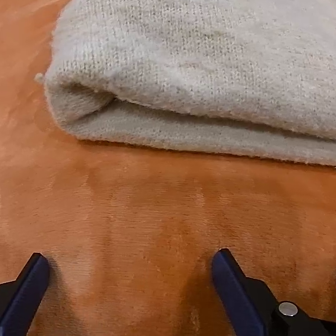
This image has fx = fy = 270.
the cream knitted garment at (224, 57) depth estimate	11.0 cm.
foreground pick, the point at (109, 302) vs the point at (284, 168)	The point at (109, 302).
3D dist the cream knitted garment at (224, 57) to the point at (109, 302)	11.5 cm.
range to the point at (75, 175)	12.9 cm.
